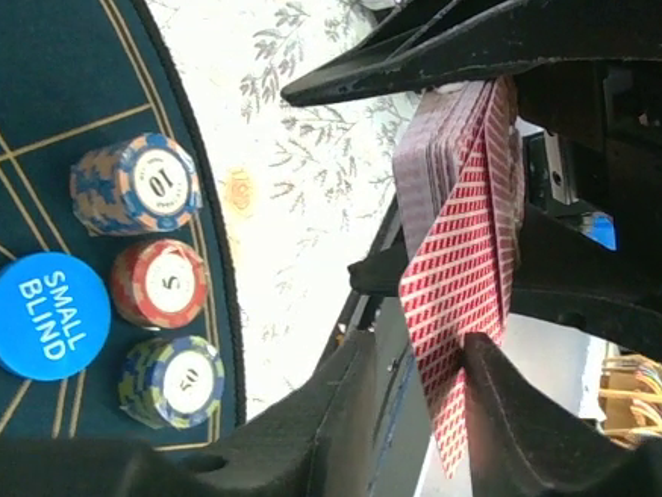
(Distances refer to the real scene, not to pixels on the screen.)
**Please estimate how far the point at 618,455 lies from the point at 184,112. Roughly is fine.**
0.31 metres

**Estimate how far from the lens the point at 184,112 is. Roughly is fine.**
0.34 metres

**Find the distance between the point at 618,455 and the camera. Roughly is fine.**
0.07 metres

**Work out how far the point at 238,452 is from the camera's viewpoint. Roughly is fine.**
0.08 metres

